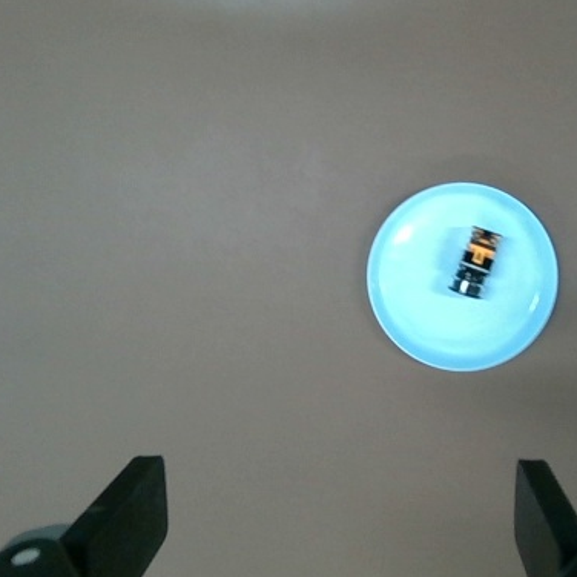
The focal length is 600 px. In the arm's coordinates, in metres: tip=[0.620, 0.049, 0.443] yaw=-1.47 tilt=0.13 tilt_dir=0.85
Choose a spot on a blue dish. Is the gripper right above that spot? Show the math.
Blue dish: at (442, 329)
Spot straight below the gripper: (408, 331)
Error right in the image: about 0.035 m
Error up in the image: about 0.002 m
Image right, in the arm's axes = (cos(yaw), sin(yaw)) = (cos(-1.47), sin(-1.47)) = (0.101, -0.995)
Image up, in the arm's axes = (-sin(yaw), cos(yaw)) = (0.995, 0.101)
Move = error right * image right + error up * image up = 0.035 * (0.101, -0.995) + 0.002 * (0.995, 0.101) = (0.006, -0.035) m
New position = tip + move = (0.620, 0.049) + (0.006, -0.035) = (0.626, 0.014) m
Distance to move = sqrt(0.006^2 + (-0.035)^2) = 0.036 m
Lined up (within 0.02 m)? 0.036 >= 0.02, so no
